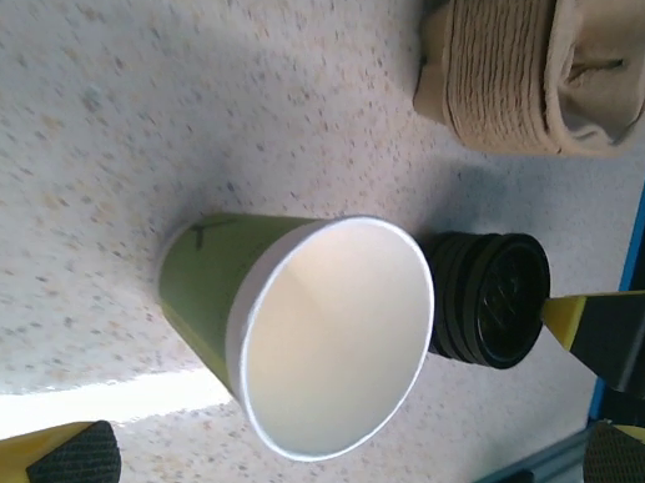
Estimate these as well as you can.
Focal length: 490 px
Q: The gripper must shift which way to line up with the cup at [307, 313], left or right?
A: left
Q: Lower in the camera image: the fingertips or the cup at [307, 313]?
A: the fingertips
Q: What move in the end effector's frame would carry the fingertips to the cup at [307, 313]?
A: left: 0.8 in; down: 1.9 in; forward: 4.8 in
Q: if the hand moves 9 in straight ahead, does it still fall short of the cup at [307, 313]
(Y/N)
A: N
